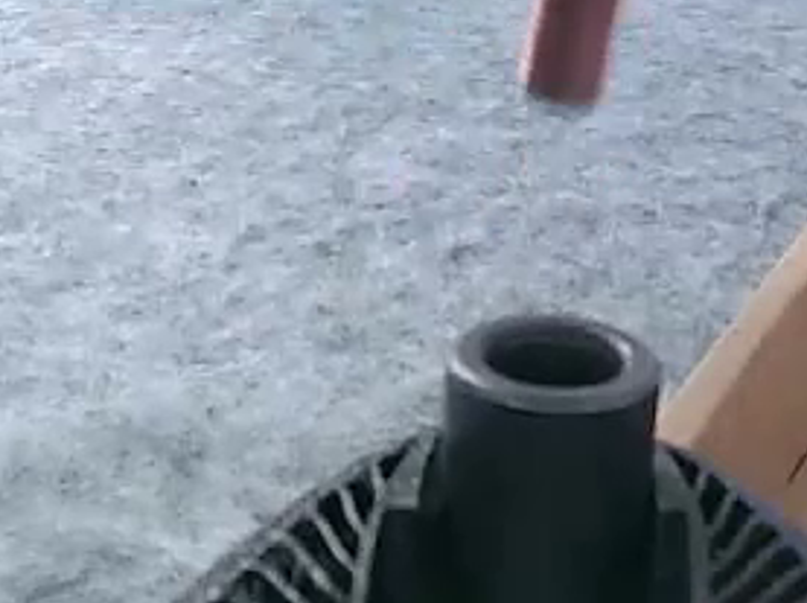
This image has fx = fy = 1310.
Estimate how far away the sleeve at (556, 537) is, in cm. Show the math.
Actual size ~ 1.9 cm
Endpoints: (437, 535), (656, 539)
Size in pixels = sqrt((656 - 437)**2 + (539 - 535)**2) = 219 px
Distance = focal length * actual size / size in pixels = 1310 * 1.9 / 219 = 11.4 cm
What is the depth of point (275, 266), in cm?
27.6
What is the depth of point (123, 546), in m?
0.211
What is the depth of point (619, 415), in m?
0.108
